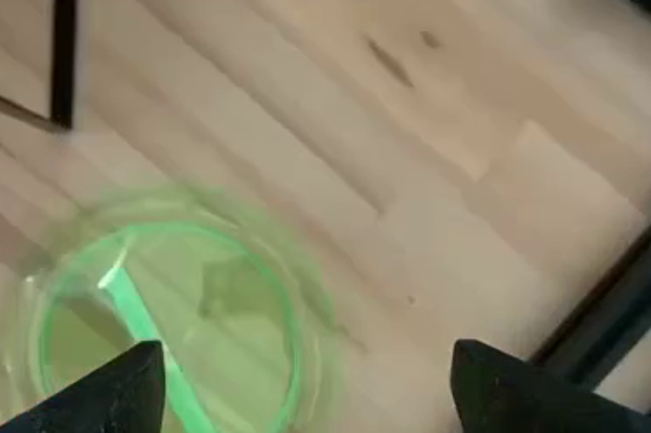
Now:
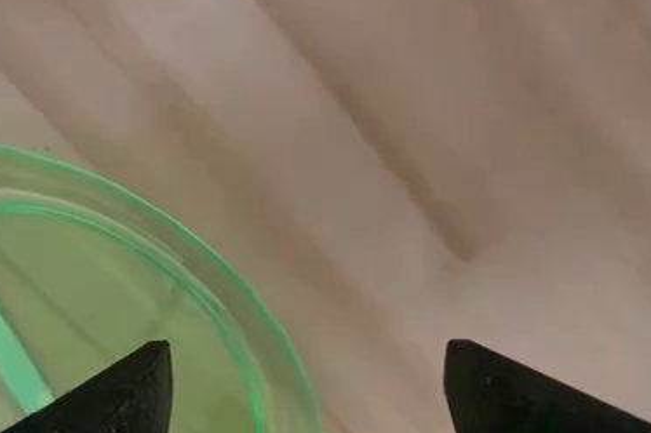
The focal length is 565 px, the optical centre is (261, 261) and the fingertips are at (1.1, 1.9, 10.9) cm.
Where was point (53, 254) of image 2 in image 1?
[174, 254]
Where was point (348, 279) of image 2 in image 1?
[331, 235]
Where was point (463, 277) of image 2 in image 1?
[384, 223]
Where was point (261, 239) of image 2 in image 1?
[286, 221]
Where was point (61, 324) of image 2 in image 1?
[177, 298]
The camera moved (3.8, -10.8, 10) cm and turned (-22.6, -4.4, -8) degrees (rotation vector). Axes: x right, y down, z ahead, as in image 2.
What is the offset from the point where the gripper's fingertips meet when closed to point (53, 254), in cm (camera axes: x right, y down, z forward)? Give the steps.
Same point in image 1: (174, 254)
Lens distortion: small
Without the rotation = (174, 254) rotated by (22.6, 4.4, 8) degrees = (231, 9)
Disparity in y = 9 - 254 = -245 px
Pixels from centre = 9 - 261 = -252 px
Depth = (focal length * move down - pixels from centre * move ahead) / disparity = (565 * (-10.8) - (-252) * 10) / (-245) = (-6102 - (-2520)) / (-245) = -3582 / (-245) = 14.6 cm
Right of the camera = (x - centre x) * depth / focal length = (53 - 261) * 14.6 / 565 = -5.4 cm
Down from the camera = (y - centre y) * depth / focal length = (254 - 261) * 14.6 / 565 = -0.2 cm
From the fingertips = (right, down, depth) - fingertips = (-5.4, -0.2, 14.6) - (1.1, 1.9, 10.9) = (-6.5, -2.1, 3.7) cm
Between the fingers? no
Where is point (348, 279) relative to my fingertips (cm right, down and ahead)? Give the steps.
Same point in image 1: (331, 235)
Lens distortion: small
Without the rotation = (331, 235) rotated by (22.6, 4.4, 8) degrees = (406, 8)
Disparity in y = 8 - 279 = -271 px
Pixels from centre = 8 - 261 = -253 px
Depth = (focal length * move down - pixels from centre * move ahead) / disparity = (565 * (-10.8) - (-253) * 10) / (-271) = (-6102 - (-2530)) / (-271) = -3572 / (-271) = 13.2 cm
Right of the camera = (x - centre x) * depth / focal length = (348 - 261) * 13.2 / 565 = 2.0 cm
Down from the camera = (y - centre y) * depth / focal length = (279 - 261) * 13.2 / 565 = 0.4 cm
From the fingertips = (right, down, depth) - fingertips = (2.0, 0.4, 13.2) - (1.1, 1.9, 10.9) = (0.9, -1.5, 2.3) cm
Between the fingers? no
